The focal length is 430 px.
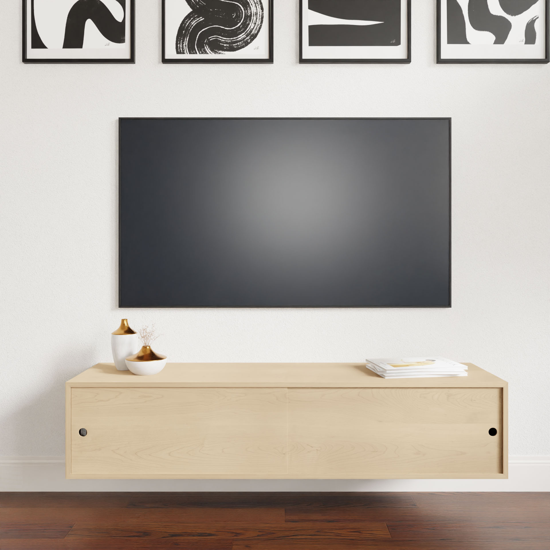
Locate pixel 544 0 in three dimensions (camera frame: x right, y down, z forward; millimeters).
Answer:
(1256, -1283, 2008)

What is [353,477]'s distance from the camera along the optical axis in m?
1.66

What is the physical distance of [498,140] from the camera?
6.65 ft

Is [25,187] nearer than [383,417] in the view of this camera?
No

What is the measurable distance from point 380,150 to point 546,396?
140 centimetres

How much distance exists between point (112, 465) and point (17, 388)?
2.41 ft

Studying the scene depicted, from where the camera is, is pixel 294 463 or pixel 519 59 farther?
pixel 519 59

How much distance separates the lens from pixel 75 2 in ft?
6.59

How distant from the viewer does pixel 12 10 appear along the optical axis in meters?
2.01

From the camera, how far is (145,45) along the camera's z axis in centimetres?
203

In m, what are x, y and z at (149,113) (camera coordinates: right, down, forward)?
(-0.59, -0.76, 2.03)

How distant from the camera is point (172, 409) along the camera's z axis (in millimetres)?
1658

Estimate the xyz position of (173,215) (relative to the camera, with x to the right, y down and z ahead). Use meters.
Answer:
(-0.48, -0.28, 2.02)

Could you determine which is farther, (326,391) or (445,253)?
(445,253)

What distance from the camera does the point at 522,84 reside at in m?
2.02

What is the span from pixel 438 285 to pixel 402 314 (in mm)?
210

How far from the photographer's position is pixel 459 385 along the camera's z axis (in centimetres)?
164

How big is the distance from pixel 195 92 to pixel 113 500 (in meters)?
1.91

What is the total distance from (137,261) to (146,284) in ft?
0.37

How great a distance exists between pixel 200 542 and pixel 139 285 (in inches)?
43.3

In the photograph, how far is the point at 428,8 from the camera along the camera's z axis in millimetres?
2016
